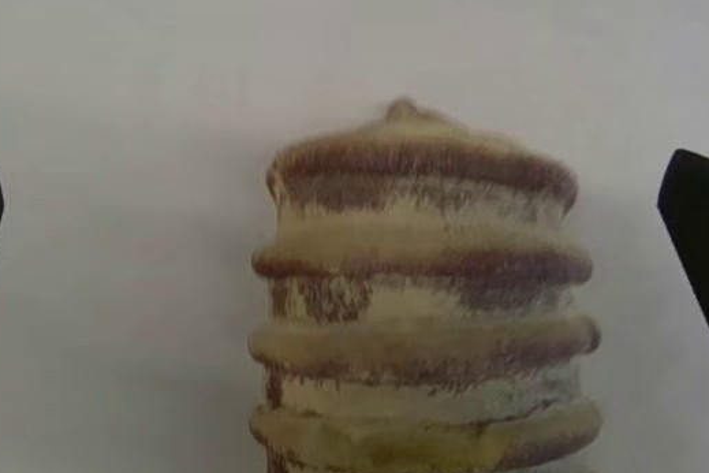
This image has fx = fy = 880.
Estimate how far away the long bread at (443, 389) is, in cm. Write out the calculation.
Real size ≈ 5.8 cm
Edge pixels: (261, 396), (579, 384)
Apparent size = √((579 − 261)² + (396 − 384)²) = 318 px
Depth = focal length × real size / apparent size = 880 × 5.8 / 318 = 16.1 cm
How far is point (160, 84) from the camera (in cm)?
20.2
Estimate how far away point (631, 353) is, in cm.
18.7
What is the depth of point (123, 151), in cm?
20.5
